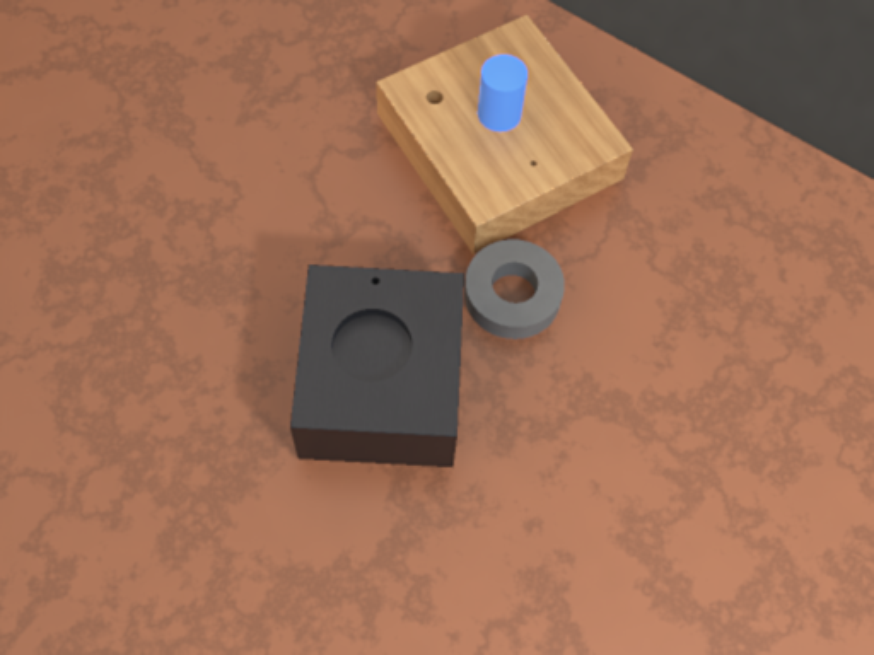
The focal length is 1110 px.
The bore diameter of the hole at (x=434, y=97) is 1.2 cm.
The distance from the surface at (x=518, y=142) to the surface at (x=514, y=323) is 13.5 cm.
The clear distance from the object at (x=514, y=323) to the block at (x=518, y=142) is 0.8 cm.
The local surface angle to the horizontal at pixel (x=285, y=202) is 0°.
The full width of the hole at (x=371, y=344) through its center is 5.0 cm.
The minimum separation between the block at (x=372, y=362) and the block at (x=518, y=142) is 4.8 cm.
